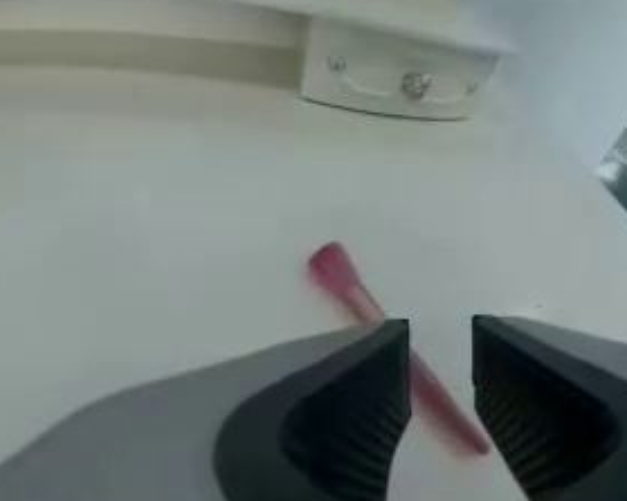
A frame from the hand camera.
As for the thin pink stick at pixel (358, 288) and pixel (547, 64), the farther away is pixel (547, 64).
As for pixel (259, 68) and pixel (580, 216), the farther away is pixel (259, 68).
As for pixel (124, 156) and pixel (612, 52), the farther away is pixel (612, 52).
As for pixel (135, 187) and pixel (589, 192), the farther away is pixel (589, 192).
From pixel (612, 52) to the thin pink stick at pixel (358, 288) it is 62 cm.
The actual distance between pixel (547, 64) and pixel (124, 156) is close to 56 cm.
As the crow flies, pixel (589, 192) to pixel (259, 68) is 35 cm.
